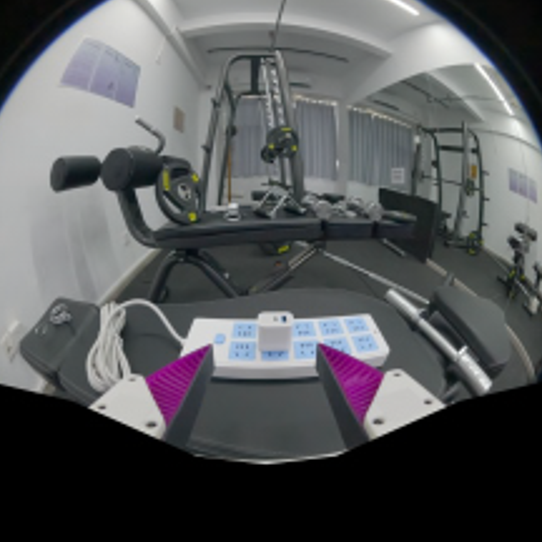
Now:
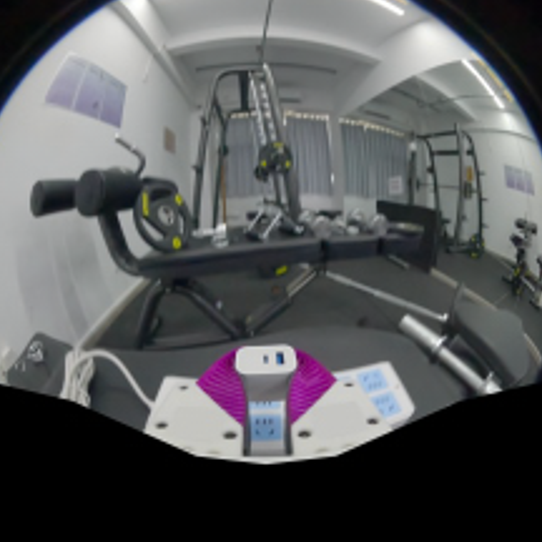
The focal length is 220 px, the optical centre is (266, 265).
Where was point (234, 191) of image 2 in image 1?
[240, 171]
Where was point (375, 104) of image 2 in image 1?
[384, 94]
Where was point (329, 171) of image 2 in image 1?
[335, 157]
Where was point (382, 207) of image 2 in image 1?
[384, 195]
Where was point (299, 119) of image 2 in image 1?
[308, 103]
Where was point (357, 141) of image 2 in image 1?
[364, 129]
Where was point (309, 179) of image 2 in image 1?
[315, 162]
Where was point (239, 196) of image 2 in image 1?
[244, 176]
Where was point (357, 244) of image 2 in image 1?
[354, 226]
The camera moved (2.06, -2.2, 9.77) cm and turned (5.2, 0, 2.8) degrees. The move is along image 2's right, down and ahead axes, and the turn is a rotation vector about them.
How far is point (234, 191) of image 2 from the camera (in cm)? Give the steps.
In image 1: (240, 171)
Lens distortion: too large to triangulate
Depth ≈ 423.0 cm
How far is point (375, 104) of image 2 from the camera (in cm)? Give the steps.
In image 1: (384, 94)
Lens distortion: too large to triangulate
Depth ≈ 317.6 cm
